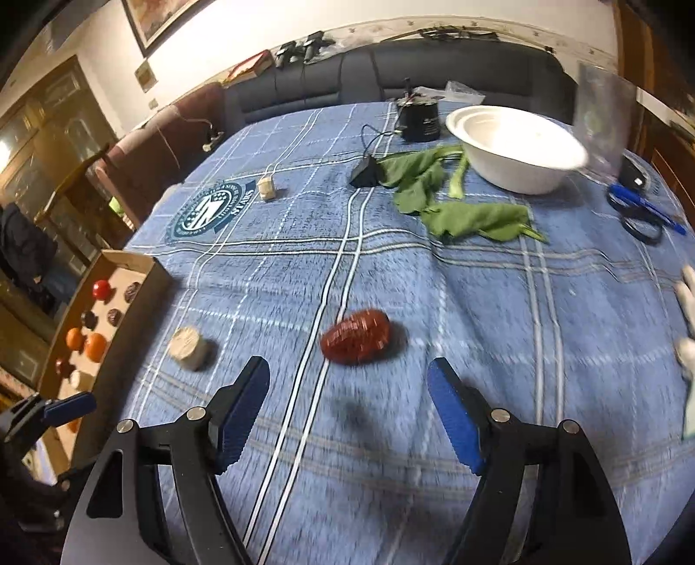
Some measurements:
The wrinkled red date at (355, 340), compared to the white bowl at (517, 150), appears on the left side in the image.
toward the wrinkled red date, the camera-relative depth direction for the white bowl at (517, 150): closer
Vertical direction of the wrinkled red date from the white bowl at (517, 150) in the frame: down
